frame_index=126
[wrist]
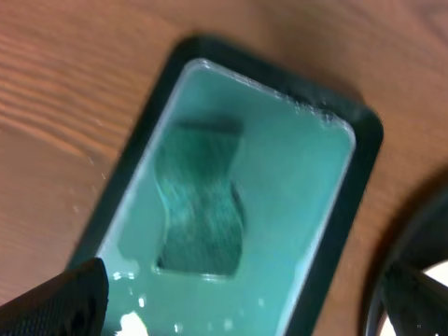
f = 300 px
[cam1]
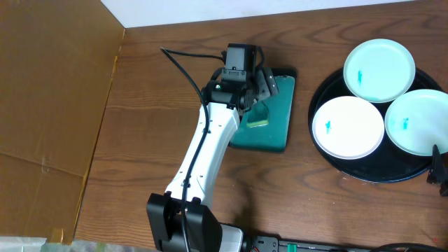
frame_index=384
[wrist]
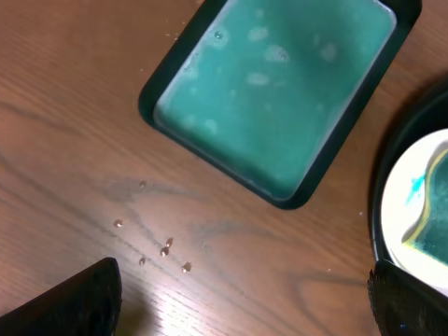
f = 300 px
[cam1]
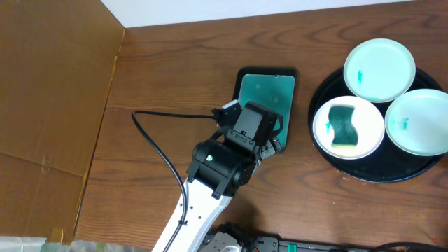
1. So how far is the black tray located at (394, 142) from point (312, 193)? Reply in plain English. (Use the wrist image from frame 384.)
I get 107 mm.
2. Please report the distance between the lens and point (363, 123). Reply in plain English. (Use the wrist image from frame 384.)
Roughly 326 mm from the viewpoint.
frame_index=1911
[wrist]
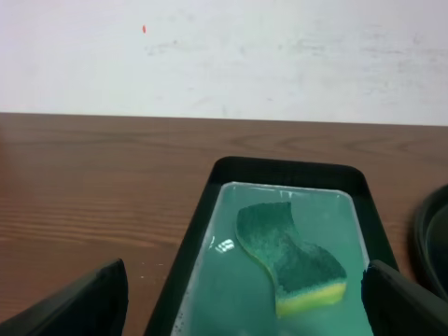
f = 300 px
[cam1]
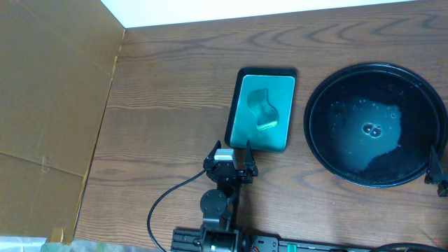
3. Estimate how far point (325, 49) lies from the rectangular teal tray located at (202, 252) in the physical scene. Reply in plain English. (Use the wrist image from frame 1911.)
I get 417 mm.
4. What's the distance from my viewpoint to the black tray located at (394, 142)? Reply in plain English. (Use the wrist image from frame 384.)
That's 318 mm.
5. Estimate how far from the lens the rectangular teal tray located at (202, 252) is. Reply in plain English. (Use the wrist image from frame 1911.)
312 mm from the camera.
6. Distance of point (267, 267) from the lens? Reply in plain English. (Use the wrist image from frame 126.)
262 mm, roughly.
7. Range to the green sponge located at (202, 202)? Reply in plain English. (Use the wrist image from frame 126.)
The green sponge located at (202, 202) sits about 266 mm away.
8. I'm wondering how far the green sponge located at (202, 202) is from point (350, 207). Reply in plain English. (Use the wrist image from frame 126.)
128 mm or so.
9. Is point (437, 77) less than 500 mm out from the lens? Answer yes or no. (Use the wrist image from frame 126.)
yes
